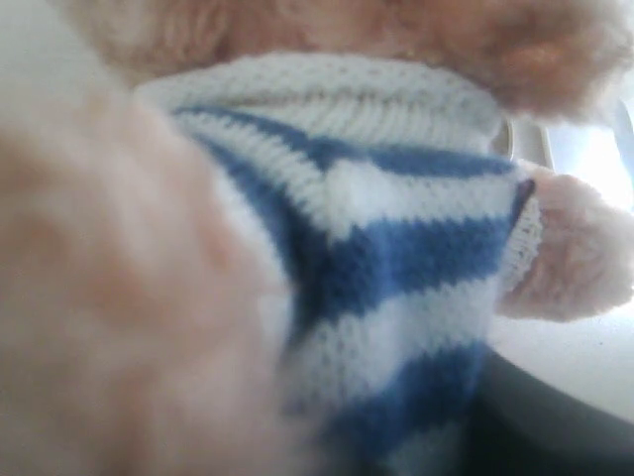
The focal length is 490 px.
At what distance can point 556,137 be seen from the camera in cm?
50.4

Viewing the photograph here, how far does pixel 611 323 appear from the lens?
1.383 feet
